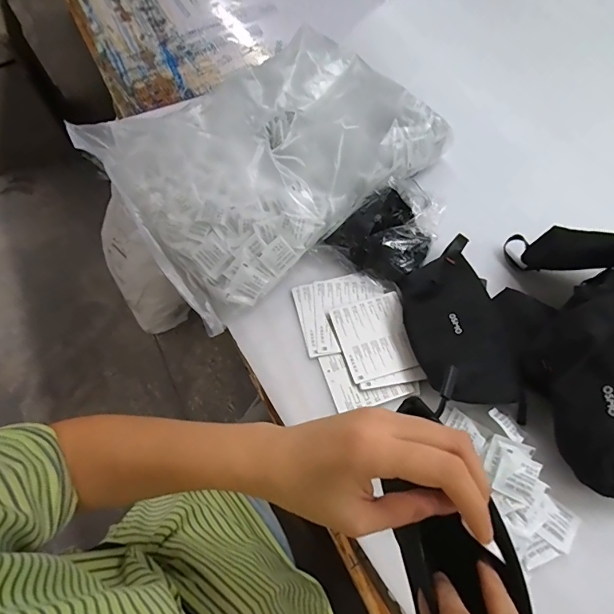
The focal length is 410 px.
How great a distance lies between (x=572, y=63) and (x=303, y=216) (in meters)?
0.669

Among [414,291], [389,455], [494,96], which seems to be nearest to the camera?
[389,455]

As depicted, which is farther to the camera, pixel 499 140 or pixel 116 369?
pixel 116 369

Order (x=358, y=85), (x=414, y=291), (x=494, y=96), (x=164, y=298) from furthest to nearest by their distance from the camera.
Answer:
(x=164, y=298)
(x=494, y=96)
(x=358, y=85)
(x=414, y=291)

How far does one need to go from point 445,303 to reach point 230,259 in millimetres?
260

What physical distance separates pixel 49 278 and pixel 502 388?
1.595 metres

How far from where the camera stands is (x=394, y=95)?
584mm

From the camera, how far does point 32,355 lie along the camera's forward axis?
1311mm

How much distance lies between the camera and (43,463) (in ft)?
0.944

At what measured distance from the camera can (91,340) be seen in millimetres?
1290

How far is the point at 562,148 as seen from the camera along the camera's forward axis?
0.756 m

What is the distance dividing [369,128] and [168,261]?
0.323m

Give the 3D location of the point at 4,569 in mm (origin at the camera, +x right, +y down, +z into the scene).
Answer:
(-164, 142, 222)

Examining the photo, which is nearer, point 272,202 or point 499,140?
point 272,202

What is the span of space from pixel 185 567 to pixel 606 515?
402 millimetres

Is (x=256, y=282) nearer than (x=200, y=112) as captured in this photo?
Yes

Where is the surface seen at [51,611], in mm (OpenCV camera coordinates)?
(-133, 158, 213)

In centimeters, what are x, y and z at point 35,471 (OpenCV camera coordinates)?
(-18.6, 11.3, 28.0)

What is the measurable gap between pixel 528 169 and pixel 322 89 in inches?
17.19

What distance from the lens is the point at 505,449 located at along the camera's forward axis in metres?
0.408

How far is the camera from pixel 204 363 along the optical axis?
1.237 m

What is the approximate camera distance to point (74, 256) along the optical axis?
1515mm

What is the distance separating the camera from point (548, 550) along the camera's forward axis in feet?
1.272
